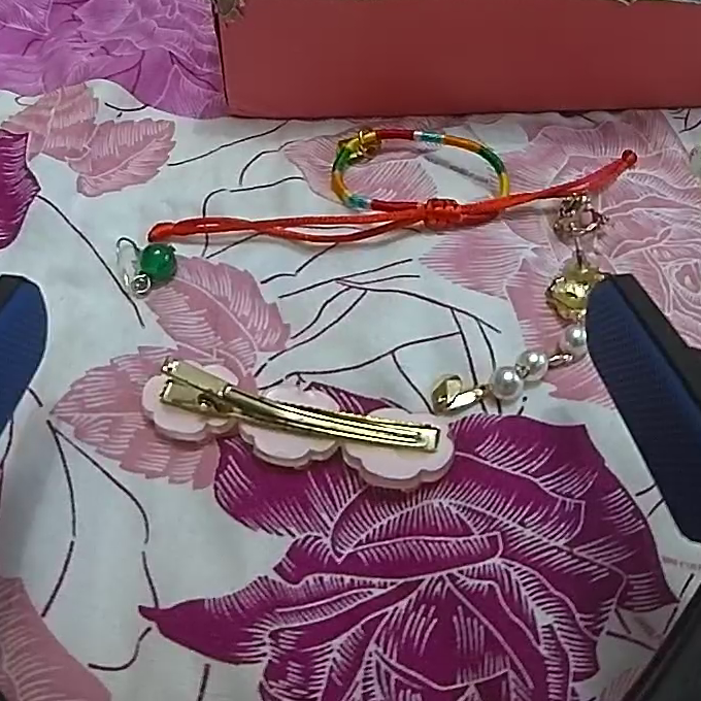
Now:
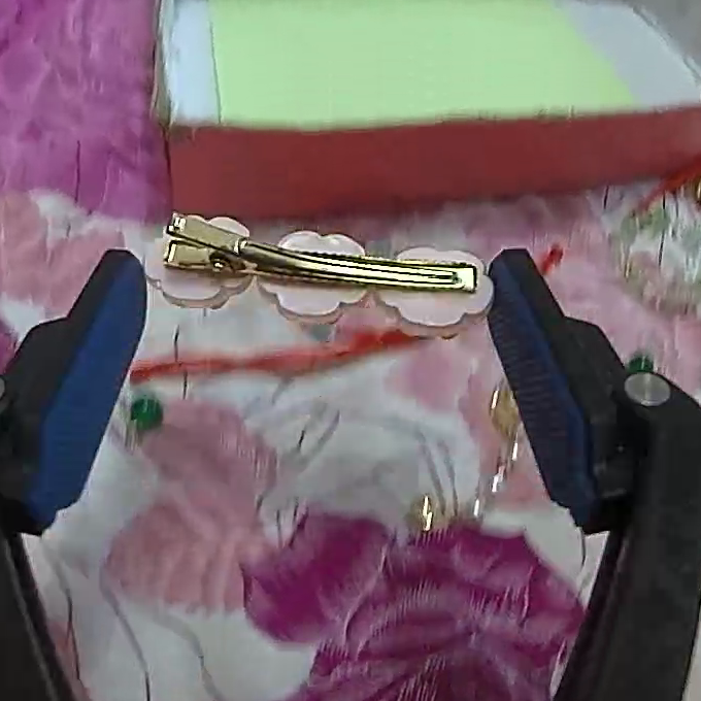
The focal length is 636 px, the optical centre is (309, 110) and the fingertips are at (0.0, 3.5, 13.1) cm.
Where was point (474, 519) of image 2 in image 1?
[516, 411]
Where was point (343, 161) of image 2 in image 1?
[392, 45]
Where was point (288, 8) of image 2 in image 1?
out of view
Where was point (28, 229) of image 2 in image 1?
[78, 106]
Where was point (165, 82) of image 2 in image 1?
out of view
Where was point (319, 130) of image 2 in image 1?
out of view
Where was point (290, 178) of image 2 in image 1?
[340, 70]
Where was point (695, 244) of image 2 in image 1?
out of view
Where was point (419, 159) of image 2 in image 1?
[471, 47]
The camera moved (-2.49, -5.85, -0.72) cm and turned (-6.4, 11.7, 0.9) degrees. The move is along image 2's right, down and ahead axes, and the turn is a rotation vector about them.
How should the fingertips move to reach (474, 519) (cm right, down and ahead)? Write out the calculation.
Match in image 1: (516, 411)
Lens distortion: too large to triangulate
Estimated depth ≈ 14.0 cm
Right of the camera ≈ 4.4 cm
Down from the camera ≈ 10.9 cm
Offset = (right, down, depth) − fingertips = (4.4, 10.9, 14.0) − (0.0, 3.5, 13.1) = (4.4, 7.4, 0.9) cm
If I closed now, would that point be between the fingertips? no
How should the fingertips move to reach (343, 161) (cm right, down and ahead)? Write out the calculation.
Match in image 1: (392, 45)
Lens distortion: small
Corrected for the turn = (392, 45) rotated by (6.4, -11.7, -0.9) degrees = (260, -28)
Disparity in y = -28 − 161 = -189 px
Pixels from centre = -28 − 110 = -138 px
Depth = (focal length × move down − pixels from centre × move ahead) ÷ disparity = (636 × (-5.85) − (-138) × (-0.72)) ÷ (-189) = (-3720.6 − 99.36) ÷ (-189) = -3819.96 ÷ (-189) = 20.2 cm
Right of the camera = (x − centre x) × depth ÷ focal length = (343 − 309) × 20.2 ÷ 636 = 1.1 cm
Down from the camera = (y − centre y) × depth ÷ focal length = (161 − 110) × 20.2 ÷ 636 = 1.6 cm
Offset = (right, down, depth) − fingertips = (1.1, 1.6, 20.2) − (0.0, 3.5, 13.1) = (1.1, -1.9, 7.1) cm
If I closed now, would that point be between the fingertips? no
